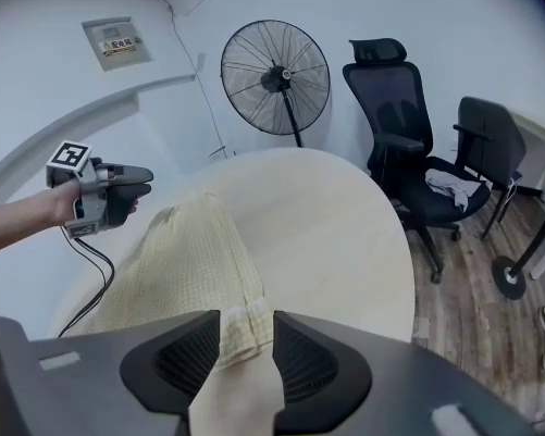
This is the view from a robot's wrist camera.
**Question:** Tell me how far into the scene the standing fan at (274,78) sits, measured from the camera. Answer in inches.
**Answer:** 35.1 in, roughly.

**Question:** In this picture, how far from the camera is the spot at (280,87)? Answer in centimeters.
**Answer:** That's 94.4 cm.

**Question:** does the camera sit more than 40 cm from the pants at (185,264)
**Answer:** no

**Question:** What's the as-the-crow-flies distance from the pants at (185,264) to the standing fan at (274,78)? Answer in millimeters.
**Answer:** It comes to 1185 mm.

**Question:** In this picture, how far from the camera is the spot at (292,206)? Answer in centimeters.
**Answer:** 28.8 cm, roughly.

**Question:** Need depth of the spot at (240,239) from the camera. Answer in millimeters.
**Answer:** Somewhere near 252 mm.

